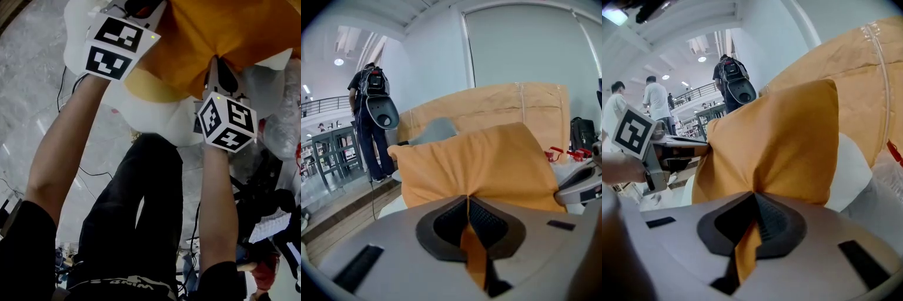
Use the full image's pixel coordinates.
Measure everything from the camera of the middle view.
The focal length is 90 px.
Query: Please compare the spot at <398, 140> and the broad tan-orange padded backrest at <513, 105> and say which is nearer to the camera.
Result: the broad tan-orange padded backrest at <513, 105>
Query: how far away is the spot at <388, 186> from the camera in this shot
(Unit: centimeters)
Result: 93.9 cm
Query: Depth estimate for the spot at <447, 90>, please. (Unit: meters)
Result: 0.809 m
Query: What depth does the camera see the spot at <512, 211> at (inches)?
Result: 2.3 in
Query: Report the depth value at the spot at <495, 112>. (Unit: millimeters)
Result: 604 mm
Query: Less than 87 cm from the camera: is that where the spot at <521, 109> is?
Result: yes
